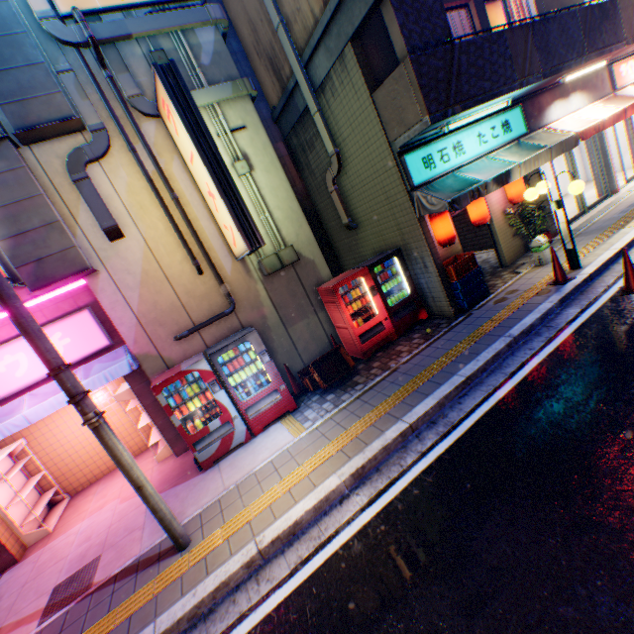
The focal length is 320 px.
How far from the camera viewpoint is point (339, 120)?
7957 millimetres

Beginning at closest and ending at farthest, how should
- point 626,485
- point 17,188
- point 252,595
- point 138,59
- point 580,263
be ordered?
point 626,485 < point 252,595 < point 17,188 < point 138,59 < point 580,263

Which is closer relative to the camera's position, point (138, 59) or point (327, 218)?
point (138, 59)

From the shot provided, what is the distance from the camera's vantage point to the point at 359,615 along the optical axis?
312 cm

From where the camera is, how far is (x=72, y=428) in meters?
8.38

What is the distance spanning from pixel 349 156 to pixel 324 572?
856 centimetres

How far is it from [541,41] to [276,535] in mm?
11235

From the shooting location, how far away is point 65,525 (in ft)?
23.2

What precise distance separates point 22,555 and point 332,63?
12.6 meters

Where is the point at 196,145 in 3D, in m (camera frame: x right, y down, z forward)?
(-2.12, -3.03, 5.58)

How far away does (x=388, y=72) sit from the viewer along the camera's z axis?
7.18 meters

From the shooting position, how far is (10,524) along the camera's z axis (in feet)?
22.3

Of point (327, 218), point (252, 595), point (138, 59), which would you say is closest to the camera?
point (252, 595)

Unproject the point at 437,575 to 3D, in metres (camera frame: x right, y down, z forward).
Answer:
(1.19, 2.56, 3.14)

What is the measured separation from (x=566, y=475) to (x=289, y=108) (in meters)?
10.5

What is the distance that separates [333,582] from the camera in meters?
3.52

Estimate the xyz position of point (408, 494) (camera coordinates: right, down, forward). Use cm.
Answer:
(119, 231, 412)

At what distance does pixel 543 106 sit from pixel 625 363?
8314 mm

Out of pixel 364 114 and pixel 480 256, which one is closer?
pixel 364 114

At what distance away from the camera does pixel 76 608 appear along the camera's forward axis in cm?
460

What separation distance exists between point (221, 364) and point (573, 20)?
11.7m

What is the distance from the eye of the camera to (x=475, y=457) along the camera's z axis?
4191 millimetres

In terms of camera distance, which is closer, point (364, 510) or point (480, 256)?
point (364, 510)
